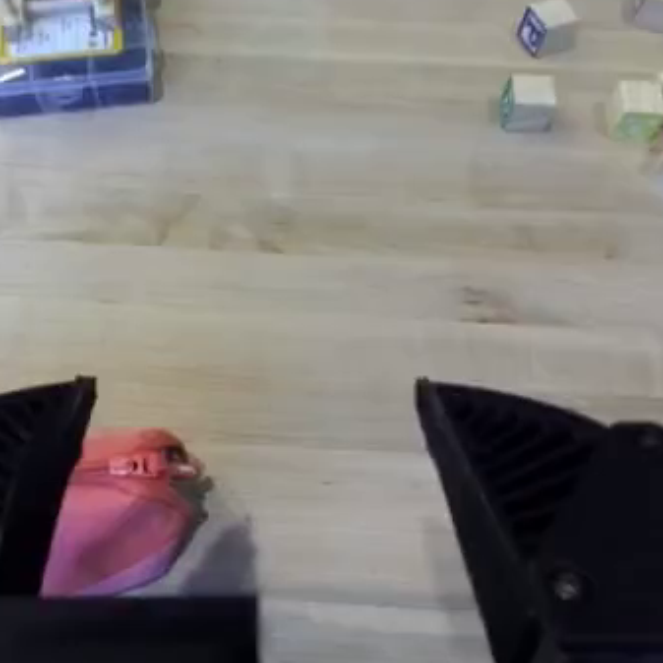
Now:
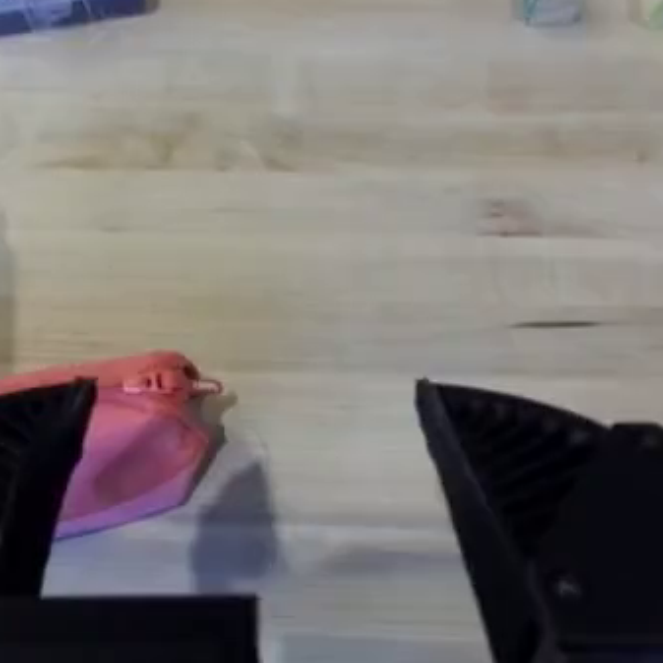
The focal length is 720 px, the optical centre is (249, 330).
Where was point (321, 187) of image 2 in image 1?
[310, 270]
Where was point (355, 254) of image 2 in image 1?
[340, 334]
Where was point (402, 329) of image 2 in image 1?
[385, 408]
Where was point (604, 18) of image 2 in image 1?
[573, 128]
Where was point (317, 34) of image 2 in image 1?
[310, 129]
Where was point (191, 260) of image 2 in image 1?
[183, 333]
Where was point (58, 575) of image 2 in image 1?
hidden
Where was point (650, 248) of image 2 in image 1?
[619, 340]
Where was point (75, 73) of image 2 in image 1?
[80, 153]
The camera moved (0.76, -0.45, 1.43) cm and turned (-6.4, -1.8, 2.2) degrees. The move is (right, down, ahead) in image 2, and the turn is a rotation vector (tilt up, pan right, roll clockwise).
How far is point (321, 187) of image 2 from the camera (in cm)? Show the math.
In image 1: (310, 270)
Lens distortion: small
Corrected for the turn = (310, 270) rotated by (6.4, 1.8, -2.2) degrees = (330, 185)
Parallax in x = 330 - 321 = 9 px, too small to triangulate
Depth by eye: about 46.8 cm
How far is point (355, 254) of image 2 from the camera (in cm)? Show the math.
In image 1: (340, 334)
Lens distortion: small
Corrected for the turn = (340, 334) rotated by (6.4, 1.8, -2.2) degrees = (362, 249)
Parallax in x = 362 - 355 = 7 px, too small to triangulate
Depth by eye: about 45.2 cm
